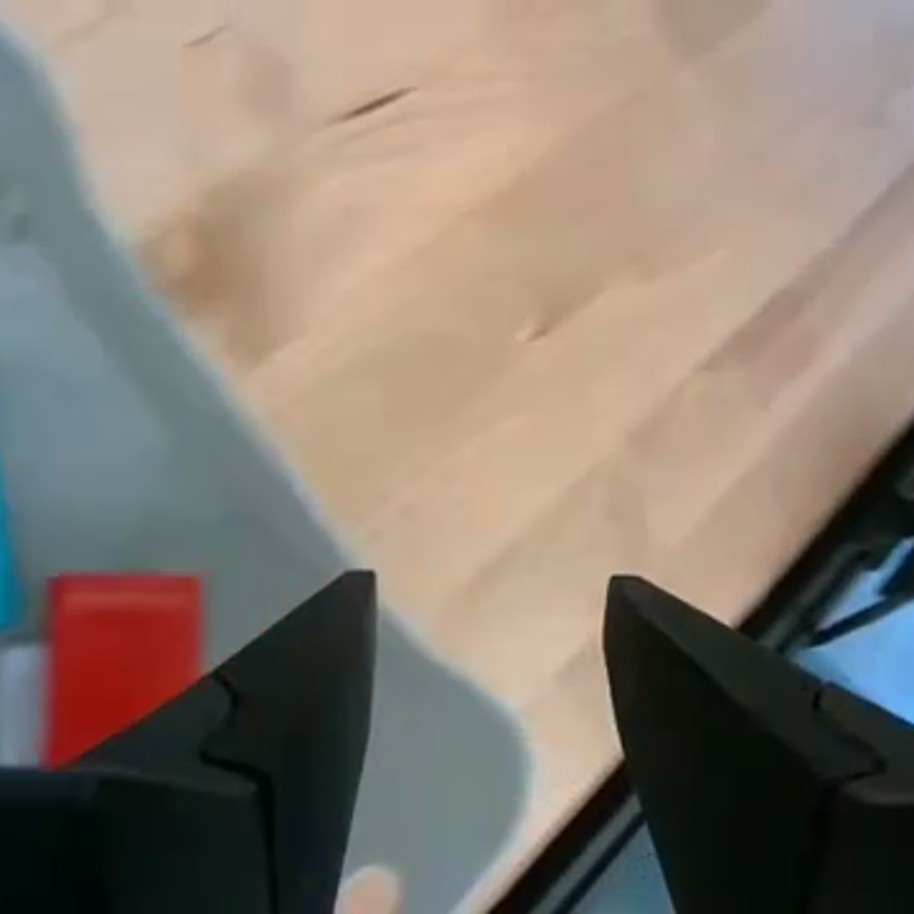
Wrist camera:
If you guide a person facing the camera toward the red block @ <120, 653> by clock directions, with 12 straight ahead, is it closer to 3 o'clock or 9 o'clock?
3 o'clock

Scanning the camera image from right to left, does the red block @ <120, 653> show up later than the gripper?
yes

